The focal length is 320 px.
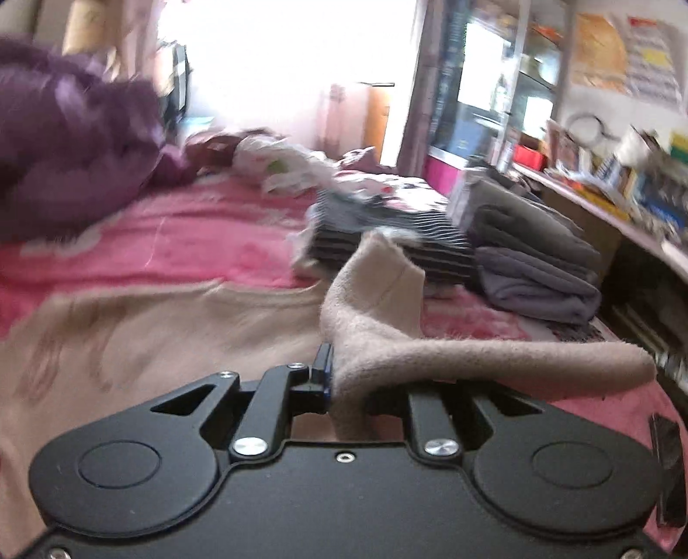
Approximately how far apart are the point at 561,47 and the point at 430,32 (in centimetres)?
83.1

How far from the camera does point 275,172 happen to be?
0.67 m

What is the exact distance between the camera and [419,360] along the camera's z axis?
3.55 inches

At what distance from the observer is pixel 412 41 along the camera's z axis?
1.59m

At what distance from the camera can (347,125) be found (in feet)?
9.82

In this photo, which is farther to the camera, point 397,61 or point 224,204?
point 397,61

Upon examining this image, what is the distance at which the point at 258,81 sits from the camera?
8.375ft

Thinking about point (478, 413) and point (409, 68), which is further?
point (409, 68)

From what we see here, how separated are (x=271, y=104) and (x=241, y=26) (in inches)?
34.76

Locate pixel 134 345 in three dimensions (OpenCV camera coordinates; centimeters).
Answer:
(-21.4, 6.7, 27.5)

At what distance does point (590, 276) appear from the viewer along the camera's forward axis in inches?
14.05

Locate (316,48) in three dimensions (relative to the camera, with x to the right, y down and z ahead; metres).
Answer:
(-0.270, -2.242, 2.559)

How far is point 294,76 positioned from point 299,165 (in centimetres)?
260.3

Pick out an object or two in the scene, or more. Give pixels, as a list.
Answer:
- beige garment [379,319]
- cluttered shelf [605,202]
- bed [180,245]

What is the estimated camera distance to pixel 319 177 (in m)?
0.74

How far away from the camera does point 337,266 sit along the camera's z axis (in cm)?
36.4

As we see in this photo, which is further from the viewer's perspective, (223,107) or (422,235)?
(223,107)

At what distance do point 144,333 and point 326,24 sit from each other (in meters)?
3.34
